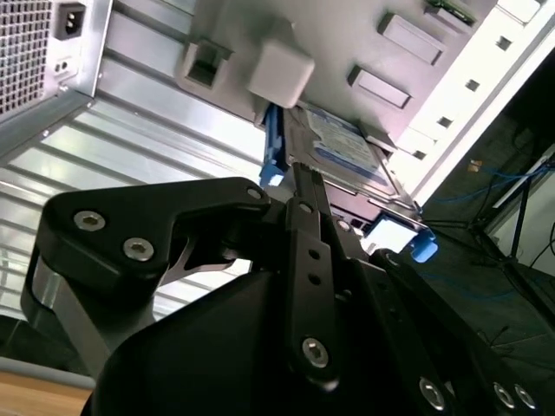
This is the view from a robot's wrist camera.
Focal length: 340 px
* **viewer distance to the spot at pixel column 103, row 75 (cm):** 31.2
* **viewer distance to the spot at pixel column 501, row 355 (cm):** 196.6
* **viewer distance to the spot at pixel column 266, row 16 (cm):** 28.2
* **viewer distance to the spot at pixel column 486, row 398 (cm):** 7.7
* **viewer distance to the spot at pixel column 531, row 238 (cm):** 133.0
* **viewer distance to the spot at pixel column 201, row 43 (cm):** 27.8
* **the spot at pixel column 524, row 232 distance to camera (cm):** 131.0
